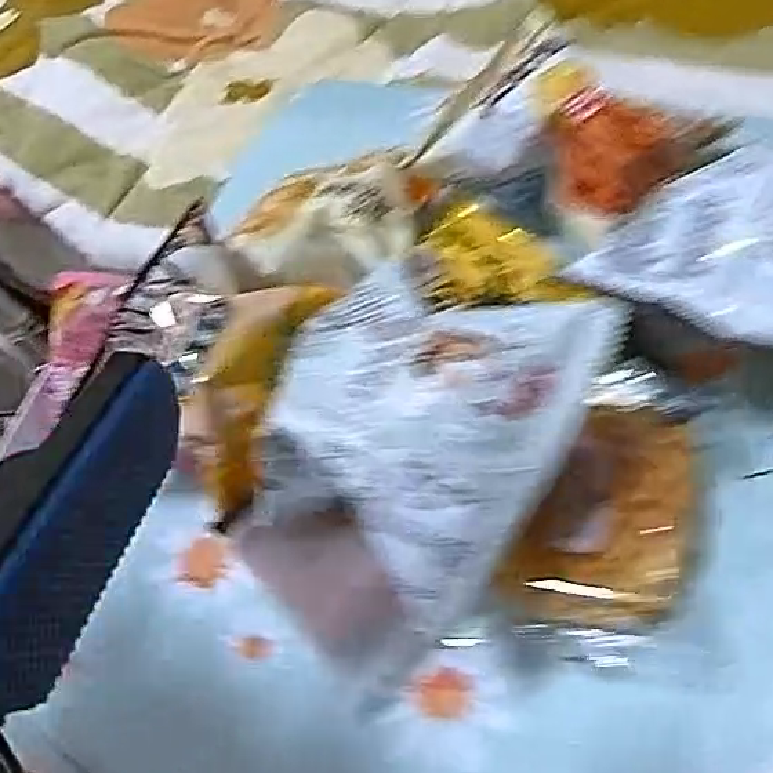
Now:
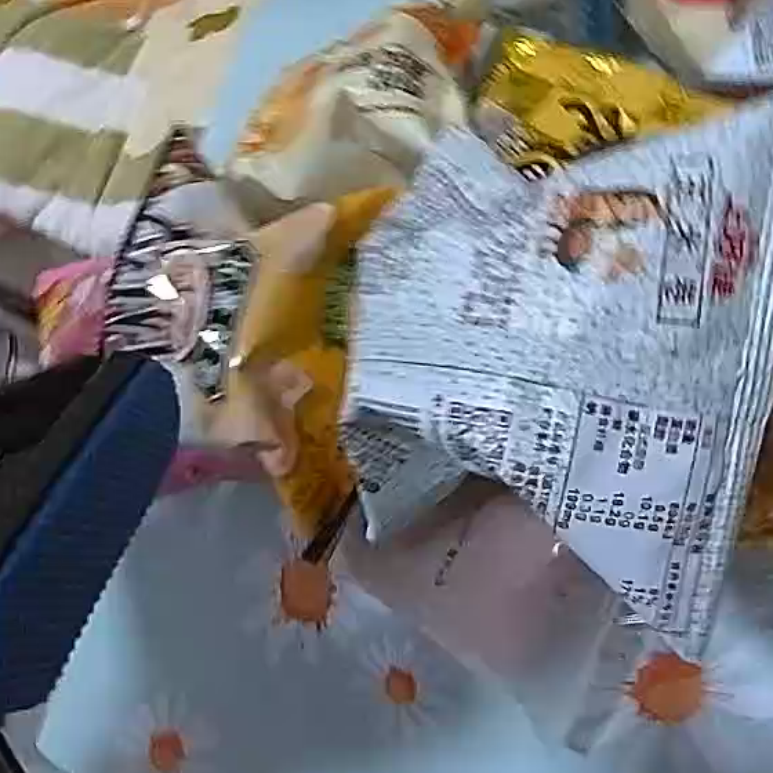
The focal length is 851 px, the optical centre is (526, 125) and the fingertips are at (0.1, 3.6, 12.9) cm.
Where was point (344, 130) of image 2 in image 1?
[318, 236]
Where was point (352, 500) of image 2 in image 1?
[256, 494]
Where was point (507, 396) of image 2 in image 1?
[360, 444]
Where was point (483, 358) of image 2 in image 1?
[353, 416]
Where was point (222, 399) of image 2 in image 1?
[184, 402]
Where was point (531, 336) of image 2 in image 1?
[386, 411]
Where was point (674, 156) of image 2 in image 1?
[511, 322]
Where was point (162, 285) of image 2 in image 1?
[162, 314]
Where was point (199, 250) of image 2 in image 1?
[195, 296]
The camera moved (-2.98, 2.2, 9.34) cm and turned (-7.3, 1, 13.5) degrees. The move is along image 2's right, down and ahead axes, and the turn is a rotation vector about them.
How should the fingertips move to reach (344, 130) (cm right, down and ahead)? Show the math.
Match in image 1: (318, 236)
Lens distortion: too large to triangulate
Depth ≈ 27.8 cm
Right of the camera ≈ -6.1 cm
Down from the camera ≈ 0.2 cm
From the fingertips = (right, down, depth) - fingertips = (-6.1, 0.2, 27.8) - (0.1, 3.6, 12.9) = (-6.2, -3.4, 14.9) cm
Is that point where the fingertips would close? no
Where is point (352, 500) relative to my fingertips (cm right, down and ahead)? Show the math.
Match in image 1: (256, 494)
Lens distortion: too large to triangulate
Depth ≈ 22.1 cm
Right of the camera ≈ -4.9 cm
Down from the camera ≈ 10.6 cm
From the fingertips = (right, down, depth) - fingertips = (-4.9, 10.6, 22.1) - (0.1, 3.6, 12.9) = (-5.0, 7.0, 9.2) cm
Is that point where the fingertips would close? no
